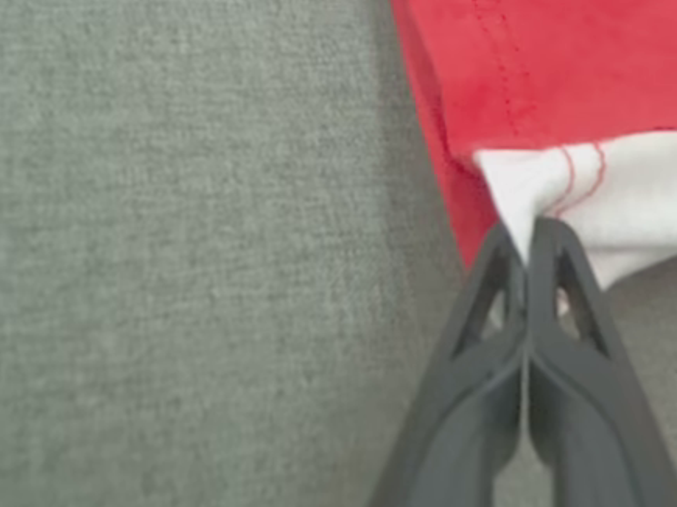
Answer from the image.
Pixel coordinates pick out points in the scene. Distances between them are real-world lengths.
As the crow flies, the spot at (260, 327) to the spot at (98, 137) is 4.2 centimeters.
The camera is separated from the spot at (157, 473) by 11.3 centimeters.
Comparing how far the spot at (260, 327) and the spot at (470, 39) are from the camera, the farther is the spot at (470, 39).
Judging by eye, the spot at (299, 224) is 12.9 centimeters from the camera.
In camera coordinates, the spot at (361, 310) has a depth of 12.4 centimeters.
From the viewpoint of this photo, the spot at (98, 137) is 13.3 centimeters away.
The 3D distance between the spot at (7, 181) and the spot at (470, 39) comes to 8.2 centimeters.
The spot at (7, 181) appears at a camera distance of 12.9 centimeters.
